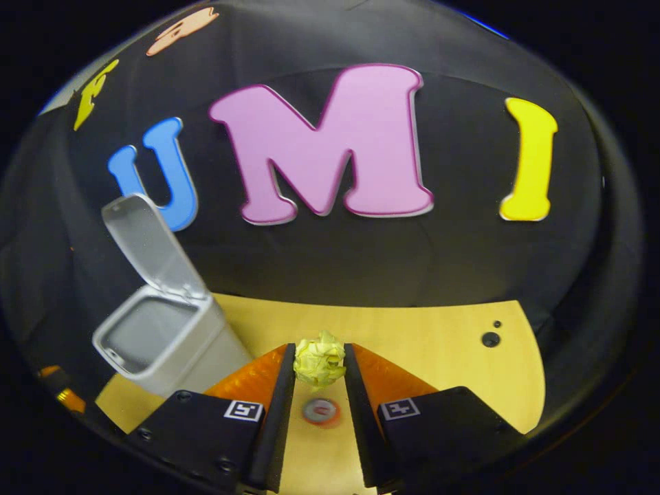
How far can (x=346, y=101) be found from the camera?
270mm

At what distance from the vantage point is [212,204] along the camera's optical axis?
16.62 inches

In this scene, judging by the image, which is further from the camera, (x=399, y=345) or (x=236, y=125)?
(x=399, y=345)

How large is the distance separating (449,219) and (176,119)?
0.59 meters

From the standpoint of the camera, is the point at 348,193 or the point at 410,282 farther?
the point at 410,282

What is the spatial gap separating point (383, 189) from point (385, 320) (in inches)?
14.31

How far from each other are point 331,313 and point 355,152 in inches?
17.67

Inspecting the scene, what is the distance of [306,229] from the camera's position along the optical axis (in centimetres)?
43.4

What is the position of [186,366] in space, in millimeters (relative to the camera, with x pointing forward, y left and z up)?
(184, 168, -164)

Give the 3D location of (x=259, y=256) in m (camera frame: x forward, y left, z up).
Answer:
(0.502, 0.167, -0.023)

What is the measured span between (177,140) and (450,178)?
540 mm

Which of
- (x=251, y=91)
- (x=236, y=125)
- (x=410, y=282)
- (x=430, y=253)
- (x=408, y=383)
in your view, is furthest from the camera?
(x=410, y=282)

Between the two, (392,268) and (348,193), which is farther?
(392,268)

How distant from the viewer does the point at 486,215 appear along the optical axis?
1.183 feet

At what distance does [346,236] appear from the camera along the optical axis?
0.43 metres

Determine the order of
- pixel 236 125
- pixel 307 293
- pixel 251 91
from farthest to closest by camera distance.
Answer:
pixel 307 293 → pixel 236 125 → pixel 251 91

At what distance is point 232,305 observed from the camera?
0.62m

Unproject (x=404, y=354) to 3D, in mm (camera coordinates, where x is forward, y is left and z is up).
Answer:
(413, -171, -264)

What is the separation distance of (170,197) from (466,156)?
633mm

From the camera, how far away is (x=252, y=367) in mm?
100

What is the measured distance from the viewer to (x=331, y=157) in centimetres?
33.4

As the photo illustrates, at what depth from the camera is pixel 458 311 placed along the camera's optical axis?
1.634 feet

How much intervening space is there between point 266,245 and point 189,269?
0.864 feet
